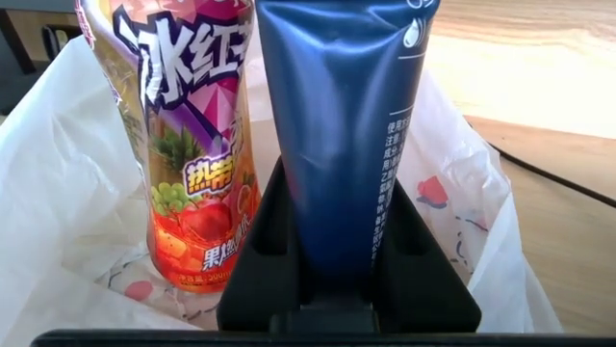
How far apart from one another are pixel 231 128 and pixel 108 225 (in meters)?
0.125

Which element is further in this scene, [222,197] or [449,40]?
[449,40]

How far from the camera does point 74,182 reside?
0.583 feet

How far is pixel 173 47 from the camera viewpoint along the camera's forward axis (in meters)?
0.103

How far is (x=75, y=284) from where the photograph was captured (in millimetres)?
163

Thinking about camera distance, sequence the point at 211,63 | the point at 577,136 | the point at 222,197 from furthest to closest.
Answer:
1. the point at 577,136
2. the point at 222,197
3. the point at 211,63

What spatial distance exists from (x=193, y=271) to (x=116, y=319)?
4.3 centimetres

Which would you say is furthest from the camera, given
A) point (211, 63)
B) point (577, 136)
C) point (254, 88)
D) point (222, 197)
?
point (577, 136)

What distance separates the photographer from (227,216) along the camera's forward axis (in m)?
0.161

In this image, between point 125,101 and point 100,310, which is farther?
point 100,310

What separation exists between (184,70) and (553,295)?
246 mm

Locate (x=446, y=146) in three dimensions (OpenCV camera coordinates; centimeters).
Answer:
(9.6, -2.0, 21.8)

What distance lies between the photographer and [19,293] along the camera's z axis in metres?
0.135

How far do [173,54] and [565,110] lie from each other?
1.391 ft

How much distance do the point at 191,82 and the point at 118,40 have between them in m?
0.025

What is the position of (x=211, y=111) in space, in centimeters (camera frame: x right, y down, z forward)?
(-3.8, -2.5, 12.5)

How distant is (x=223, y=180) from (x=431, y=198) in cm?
14.1

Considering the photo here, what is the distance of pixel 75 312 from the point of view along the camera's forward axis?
15.4 cm

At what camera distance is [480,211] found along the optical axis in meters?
0.185

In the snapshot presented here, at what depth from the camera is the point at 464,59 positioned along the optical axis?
0.369m

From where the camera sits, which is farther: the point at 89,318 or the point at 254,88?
the point at 254,88

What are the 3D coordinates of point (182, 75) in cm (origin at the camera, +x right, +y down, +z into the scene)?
(-4.4, -3.5, 11.1)

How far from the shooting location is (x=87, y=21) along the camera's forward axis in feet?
0.335
